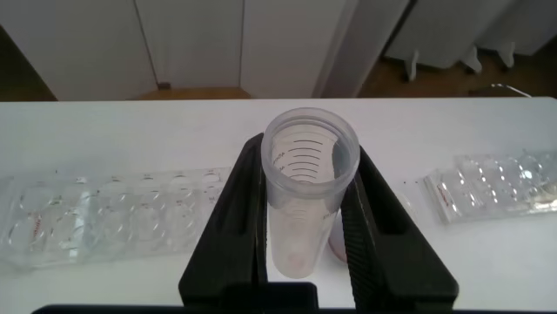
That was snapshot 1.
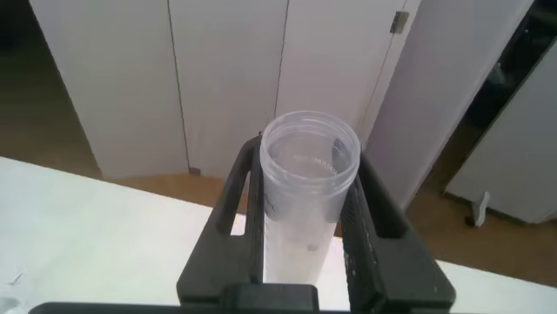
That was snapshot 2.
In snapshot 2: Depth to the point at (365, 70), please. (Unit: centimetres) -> roughly 70.1cm
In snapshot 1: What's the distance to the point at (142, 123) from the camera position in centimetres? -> roughly 44.3cm
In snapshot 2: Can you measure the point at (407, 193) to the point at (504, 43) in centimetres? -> roughly 54.4cm
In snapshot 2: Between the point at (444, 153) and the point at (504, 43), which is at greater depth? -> the point at (444, 153)
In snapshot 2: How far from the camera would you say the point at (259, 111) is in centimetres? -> roughly 113.5cm
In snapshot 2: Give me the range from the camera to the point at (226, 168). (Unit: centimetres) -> roughly 134.9cm
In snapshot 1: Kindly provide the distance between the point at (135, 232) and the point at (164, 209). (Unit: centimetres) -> roughly 3.8cm
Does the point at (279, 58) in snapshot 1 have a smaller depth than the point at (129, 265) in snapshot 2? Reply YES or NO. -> NO
